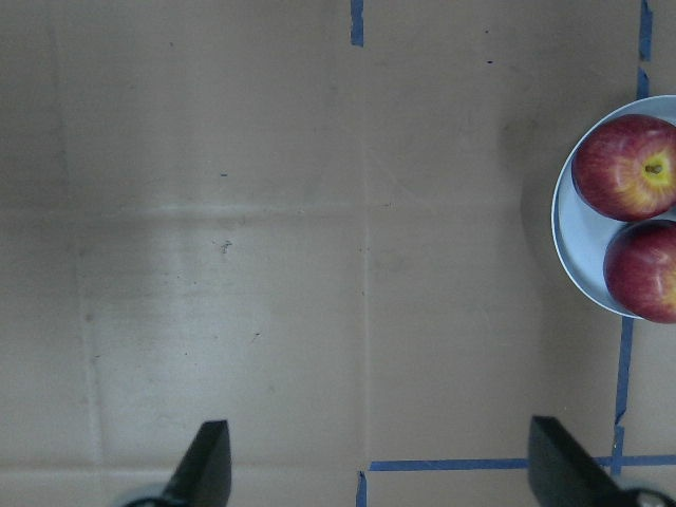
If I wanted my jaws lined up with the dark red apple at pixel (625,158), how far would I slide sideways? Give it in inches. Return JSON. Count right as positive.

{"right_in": 7.3}

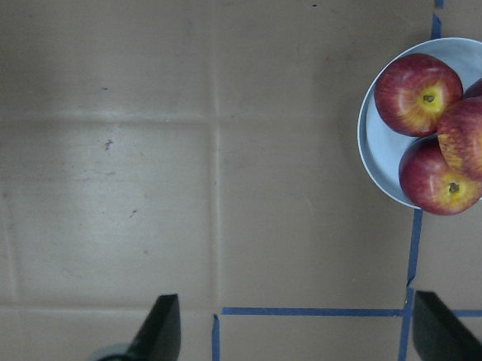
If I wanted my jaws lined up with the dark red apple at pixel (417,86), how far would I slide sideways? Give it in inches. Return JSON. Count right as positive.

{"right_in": 4.7}

